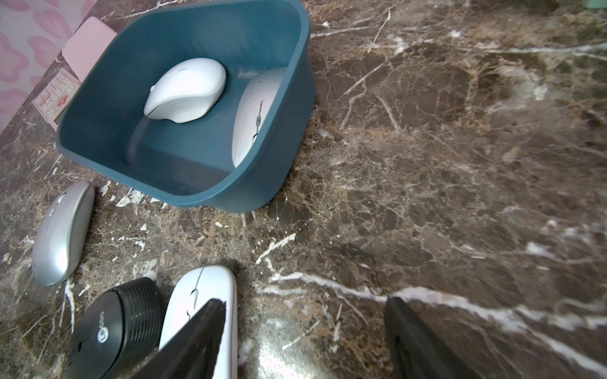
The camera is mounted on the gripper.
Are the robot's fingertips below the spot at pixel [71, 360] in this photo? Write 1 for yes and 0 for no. 0
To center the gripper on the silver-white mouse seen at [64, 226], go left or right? left
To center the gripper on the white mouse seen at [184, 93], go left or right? left
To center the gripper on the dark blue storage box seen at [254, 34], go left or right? left
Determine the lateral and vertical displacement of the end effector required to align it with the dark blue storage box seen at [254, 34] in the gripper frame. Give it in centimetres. 4.6 centimetres left, 12.0 centimetres up
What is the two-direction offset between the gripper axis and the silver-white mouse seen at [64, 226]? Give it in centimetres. 25.3 centimetres left, 4.5 centimetres down
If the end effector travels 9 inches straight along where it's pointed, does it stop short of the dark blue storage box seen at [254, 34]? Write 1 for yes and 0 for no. 0
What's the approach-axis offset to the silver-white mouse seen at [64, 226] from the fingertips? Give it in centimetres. roughly 12.0 centimetres
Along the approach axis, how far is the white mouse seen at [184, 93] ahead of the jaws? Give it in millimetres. roughly 181 millimetres
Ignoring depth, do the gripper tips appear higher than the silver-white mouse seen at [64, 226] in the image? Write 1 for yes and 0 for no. 0
